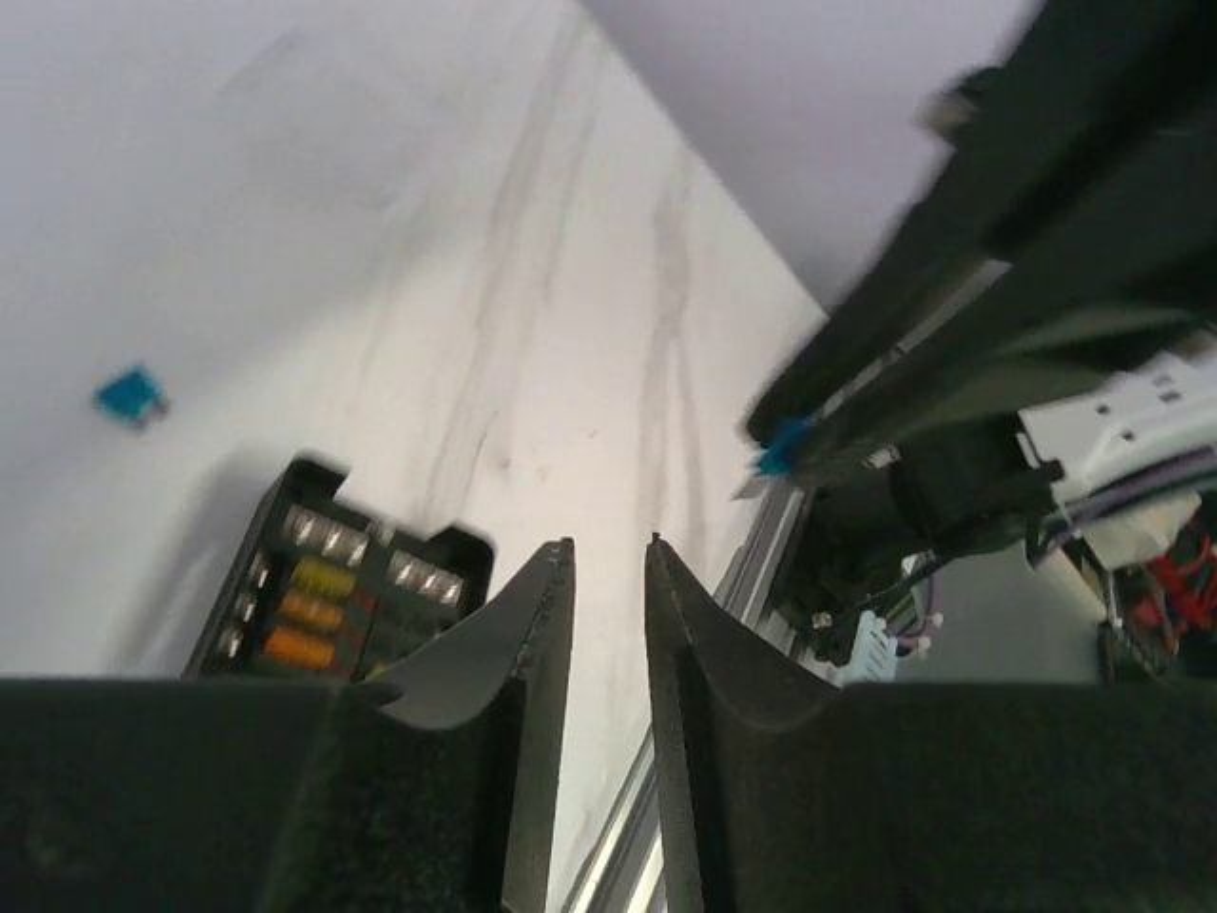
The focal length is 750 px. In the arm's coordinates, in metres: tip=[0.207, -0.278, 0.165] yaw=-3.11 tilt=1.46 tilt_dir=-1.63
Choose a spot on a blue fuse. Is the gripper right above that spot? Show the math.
Blue fuse: pixel (134, 398)
Spot straight below the gripper: (278, 700)
Gap right in the picture ≈ -0.074 m
Gap up in the picture ≈ 0.093 m
Picture right, in the arm's axes = (cos(yaw), sin(yaw)) = (cos(-3.11), sin(-3.11)) = (-1.000, -0.032)
Picture up, in the arm's axes = (-sin(yaw), cos(yaw)) = (0.032, -1.000)
Move = gap right * picture right + gap up * picture up = -0.074 * (-1.000, -0.032) + 0.093 * (0.032, -1.000) = (0.077, -0.091) m
Target = tip + move = (0.207, -0.278) + (0.077, -0.091) = (0.284, -0.369) m
Length of the move = sqrt(0.077^2 + (-0.091)^2) = 0.119 m
Lined up (within 0.02 m)? 0.119 >= 0.02, so no
